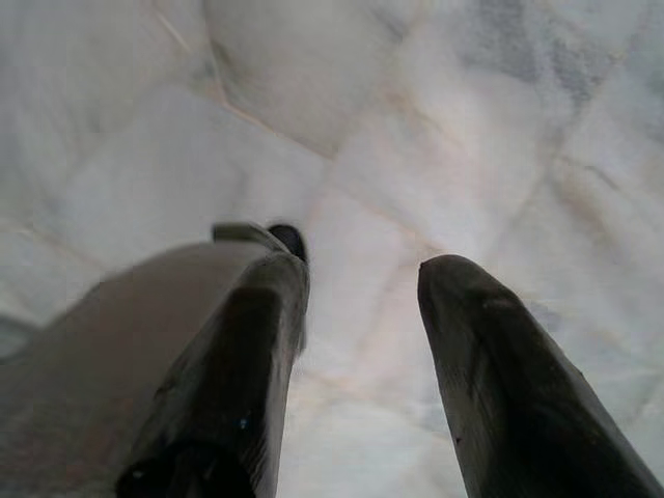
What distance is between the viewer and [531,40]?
0.590 m

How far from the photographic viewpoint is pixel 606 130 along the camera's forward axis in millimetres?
606

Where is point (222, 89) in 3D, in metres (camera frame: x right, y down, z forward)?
(-0.153, -0.212, 0.583)

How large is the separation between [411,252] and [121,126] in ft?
1.480

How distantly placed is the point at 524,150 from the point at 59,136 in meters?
0.664

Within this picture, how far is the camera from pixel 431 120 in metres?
0.596

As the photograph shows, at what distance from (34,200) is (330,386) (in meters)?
0.507

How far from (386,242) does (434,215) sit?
80mm

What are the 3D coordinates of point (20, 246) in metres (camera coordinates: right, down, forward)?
(-0.450, 0.008, 0.598)

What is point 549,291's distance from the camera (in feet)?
2.061

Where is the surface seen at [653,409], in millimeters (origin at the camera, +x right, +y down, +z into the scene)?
(511, 268, 658)

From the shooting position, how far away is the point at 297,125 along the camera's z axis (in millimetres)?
591

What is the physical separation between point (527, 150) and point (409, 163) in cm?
17.5

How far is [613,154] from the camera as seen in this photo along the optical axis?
61.0cm

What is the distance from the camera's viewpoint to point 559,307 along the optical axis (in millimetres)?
631

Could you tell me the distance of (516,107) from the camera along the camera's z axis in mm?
599

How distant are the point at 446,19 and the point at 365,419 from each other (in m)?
0.599

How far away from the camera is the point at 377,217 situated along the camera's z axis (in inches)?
23.97
